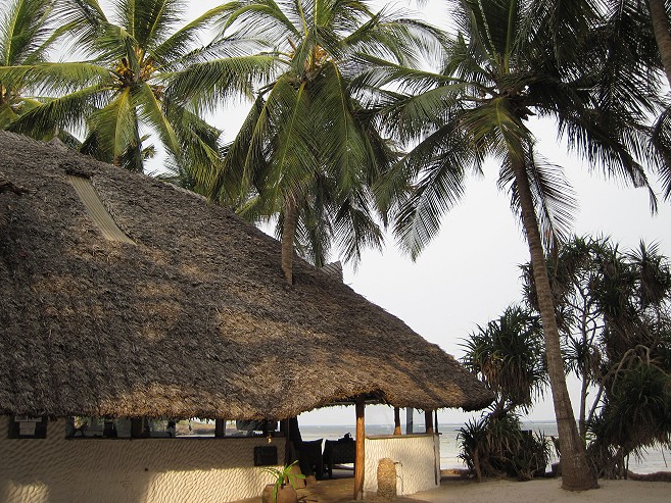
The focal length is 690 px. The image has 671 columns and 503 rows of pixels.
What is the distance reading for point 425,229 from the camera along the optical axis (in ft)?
47.5

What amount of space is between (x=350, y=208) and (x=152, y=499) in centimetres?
1060

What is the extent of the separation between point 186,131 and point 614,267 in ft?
38.1

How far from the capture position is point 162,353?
932 centimetres

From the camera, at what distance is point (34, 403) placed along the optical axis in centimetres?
738

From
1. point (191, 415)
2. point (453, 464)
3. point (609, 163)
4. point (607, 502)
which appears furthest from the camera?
point (453, 464)

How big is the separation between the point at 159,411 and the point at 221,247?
6.19 metres

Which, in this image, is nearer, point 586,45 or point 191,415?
point 191,415

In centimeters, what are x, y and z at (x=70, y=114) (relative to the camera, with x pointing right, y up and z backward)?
(-654, 338, -1704)

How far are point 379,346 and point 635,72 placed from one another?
653 cm

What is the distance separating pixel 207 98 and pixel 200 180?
3948 mm

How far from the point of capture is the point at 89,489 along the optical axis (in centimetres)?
910

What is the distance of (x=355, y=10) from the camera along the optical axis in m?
14.4

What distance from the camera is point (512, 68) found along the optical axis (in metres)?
13.4

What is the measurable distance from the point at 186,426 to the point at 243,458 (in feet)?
70.2

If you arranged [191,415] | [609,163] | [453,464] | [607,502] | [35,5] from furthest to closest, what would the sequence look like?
[453,464]
[35,5]
[609,163]
[607,502]
[191,415]

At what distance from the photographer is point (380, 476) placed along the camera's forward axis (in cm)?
1171

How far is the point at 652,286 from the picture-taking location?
704 inches

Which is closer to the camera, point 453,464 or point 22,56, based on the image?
point 22,56

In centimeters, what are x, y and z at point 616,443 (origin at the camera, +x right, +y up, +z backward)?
(567, -388, -1404)

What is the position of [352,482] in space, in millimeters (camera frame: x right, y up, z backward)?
(338, -4510, -13536)

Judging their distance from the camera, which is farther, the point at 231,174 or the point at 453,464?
the point at 453,464

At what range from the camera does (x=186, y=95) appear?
14045 mm
